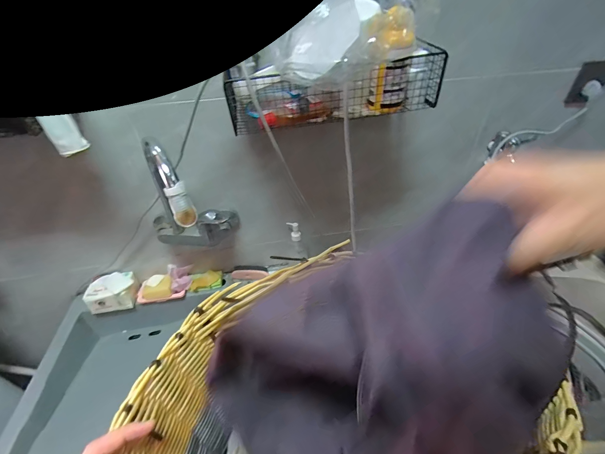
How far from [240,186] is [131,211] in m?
0.26

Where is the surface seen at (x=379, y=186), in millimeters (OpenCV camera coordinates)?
(212, -111, 802)

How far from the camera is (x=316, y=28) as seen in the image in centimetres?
41.3

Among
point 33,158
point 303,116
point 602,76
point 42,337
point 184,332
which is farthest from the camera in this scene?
point 42,337

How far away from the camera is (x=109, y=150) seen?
1.953 feet

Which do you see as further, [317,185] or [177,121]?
[317,185]

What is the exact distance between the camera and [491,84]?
62.9 centimetres

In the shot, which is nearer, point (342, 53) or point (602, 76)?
point (342, 53)

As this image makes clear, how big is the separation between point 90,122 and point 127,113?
0.225ft

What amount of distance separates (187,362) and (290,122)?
1.247ft

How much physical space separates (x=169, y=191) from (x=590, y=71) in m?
0.93

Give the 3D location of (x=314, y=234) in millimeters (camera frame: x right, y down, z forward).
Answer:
(32, 20, 783)

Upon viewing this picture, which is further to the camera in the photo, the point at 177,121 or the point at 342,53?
the point at 177,121

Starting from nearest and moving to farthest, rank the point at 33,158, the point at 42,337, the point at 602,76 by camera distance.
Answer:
the point at 33,158 → the point at 602,76 → the point at 42,337

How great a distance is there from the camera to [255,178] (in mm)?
704

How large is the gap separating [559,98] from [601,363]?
64.8 centimetres

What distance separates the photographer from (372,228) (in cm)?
85.0

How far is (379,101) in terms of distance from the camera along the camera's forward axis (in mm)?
486

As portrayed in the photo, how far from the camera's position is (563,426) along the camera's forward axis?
9.52 inches

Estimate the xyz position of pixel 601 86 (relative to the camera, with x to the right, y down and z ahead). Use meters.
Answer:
(0.639, -0.300, 0.621)

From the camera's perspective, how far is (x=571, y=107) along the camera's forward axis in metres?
0.68

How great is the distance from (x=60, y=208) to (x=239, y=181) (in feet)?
1.34

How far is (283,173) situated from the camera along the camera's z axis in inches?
27.20
